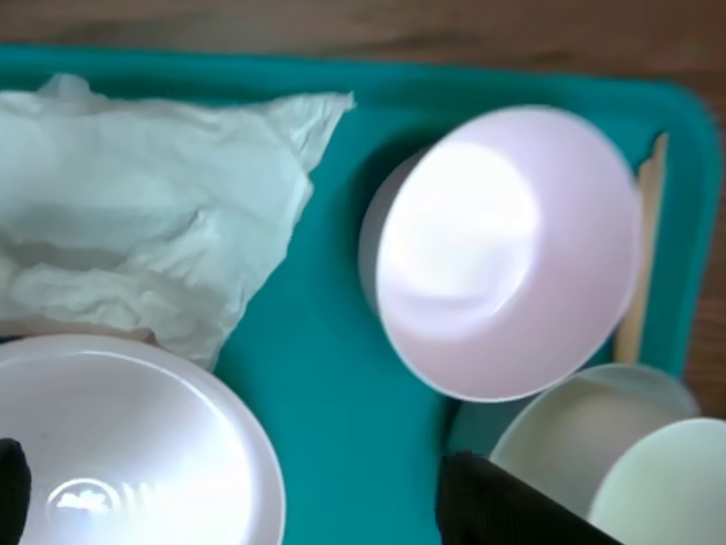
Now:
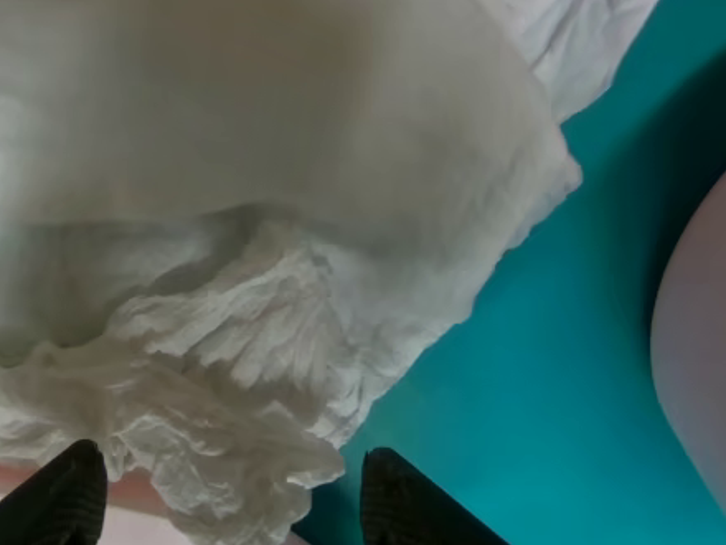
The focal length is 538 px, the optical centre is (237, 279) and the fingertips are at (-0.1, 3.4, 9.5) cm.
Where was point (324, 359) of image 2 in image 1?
[224, 280]
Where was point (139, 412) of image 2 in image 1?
[145, 291]
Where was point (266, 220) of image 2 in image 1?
[198, 211]
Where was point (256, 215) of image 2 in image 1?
[193, 209]
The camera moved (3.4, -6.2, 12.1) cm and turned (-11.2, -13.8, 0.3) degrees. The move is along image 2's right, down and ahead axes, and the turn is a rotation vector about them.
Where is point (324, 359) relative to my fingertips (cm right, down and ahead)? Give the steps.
Match in image 1: (224, 280)
Lens distortion: small
Without the rotation = (224, 280) rotated by (11.2, 13.8, -0.3) degrees = (357, 171)
Disparity in y = 171 - 359 = -188 px
Pixels from centre = 171 - 279 = -108 px
Depth = (focal length · move down - pixels from centre · move ahead) / disparity = (538 · (-6.2) - (-108) · 12.1) / (-188) = (-3335.6 - (-1306.8)) / (-188) = -2028.8 / (-188) = 10.8 cm
Right of the camera = (x - centre x) · depth / focal length = (324 - 237) · 10.8 / 538 = 1.7 cm
Down from the camera = (y - centre y) · depth / focal length = (359 - 279) · 10.8 / 538 = 1.6 cm
From the fingertips = (right, down, depth) - fingertips = (1.7, 1.6, 10.8) - (-0.1, 3.4, 9.5) = (1.8, -1.8, 1.3) cm
Between the fingers? no
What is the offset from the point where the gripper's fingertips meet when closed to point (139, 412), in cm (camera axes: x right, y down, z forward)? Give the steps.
Match in image 1: (145, 291)
Lens distortion: small
Without the rotation = (145, 291) rotated by (11.2, 13.8, -0.3) degrees = (275, 185)
Disparity in y = 185 - 412 = -227 px
Pixels from centre = 185 - 279 = -94 px
Depth = (focal length · move down - pixels from centre · move ahead) / disparity = (538 · (-6.2) - (-94) · 12.1) / (-227) = (-3335.6 - (-1137.4)) / (-227) = -2198.2 / (-227) = 9.7 cm
Right of the camera = (x - centre x) · depth / focal length = (139 - 237) · 9.7 / 538 = -1.8 cm
Down from the camera = (y - centre y) · depth / focal length = (412 - 279) · 9.7 / 538 = 2.4 cm
From the fingertips = (right, down, depth) - fingertips = (-1.8, 2.4, 9.7) - (-0.1, 3.4, 9.5) = (-1.7, -1.0, 0.2) cm
Between the fingers? maybe
